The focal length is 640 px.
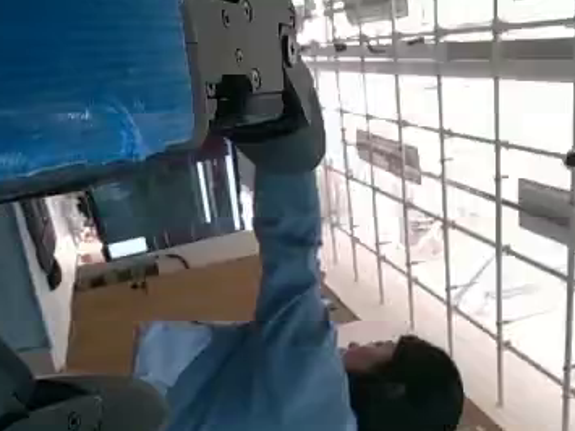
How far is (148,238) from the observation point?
1370mm

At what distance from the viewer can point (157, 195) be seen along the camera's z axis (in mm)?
1351

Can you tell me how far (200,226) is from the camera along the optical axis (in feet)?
4.49

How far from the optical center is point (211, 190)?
1.35 m

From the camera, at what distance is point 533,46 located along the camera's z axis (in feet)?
9.33
